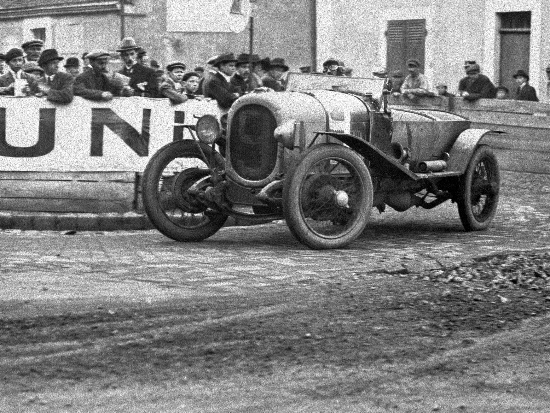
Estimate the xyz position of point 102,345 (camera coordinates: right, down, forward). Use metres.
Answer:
(-0.88, 0.71, 6.59)

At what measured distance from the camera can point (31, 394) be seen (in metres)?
5.59

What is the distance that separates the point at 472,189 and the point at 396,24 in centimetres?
1596

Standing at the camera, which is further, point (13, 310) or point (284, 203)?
point (284, 203)

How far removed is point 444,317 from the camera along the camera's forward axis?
775cm

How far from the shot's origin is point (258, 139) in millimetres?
11074

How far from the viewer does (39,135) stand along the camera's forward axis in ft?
40.5

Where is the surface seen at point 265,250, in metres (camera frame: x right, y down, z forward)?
(-0.08, 0.37, 10.61)

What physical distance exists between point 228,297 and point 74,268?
5.21ft

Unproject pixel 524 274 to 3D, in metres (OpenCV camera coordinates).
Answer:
(1.81, 0.49, 9.40)

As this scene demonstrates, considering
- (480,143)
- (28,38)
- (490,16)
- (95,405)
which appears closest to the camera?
(95,405)

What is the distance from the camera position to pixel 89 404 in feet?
18.0

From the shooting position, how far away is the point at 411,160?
12.2 metres

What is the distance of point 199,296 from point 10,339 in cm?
176

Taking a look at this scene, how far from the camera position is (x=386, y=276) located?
919 cm

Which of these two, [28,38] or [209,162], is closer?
[209,162]

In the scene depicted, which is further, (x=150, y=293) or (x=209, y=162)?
(x=209, y=162)

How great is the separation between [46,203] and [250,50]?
22971mm

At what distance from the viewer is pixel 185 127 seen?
42.3ft

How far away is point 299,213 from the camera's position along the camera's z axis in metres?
10.6

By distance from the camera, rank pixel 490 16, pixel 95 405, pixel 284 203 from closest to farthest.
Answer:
1. pixel 95 405
2. pixel 284 203
3. pixel 490 16

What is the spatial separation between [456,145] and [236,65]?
244 centimetres

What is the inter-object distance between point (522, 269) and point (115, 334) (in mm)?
3869
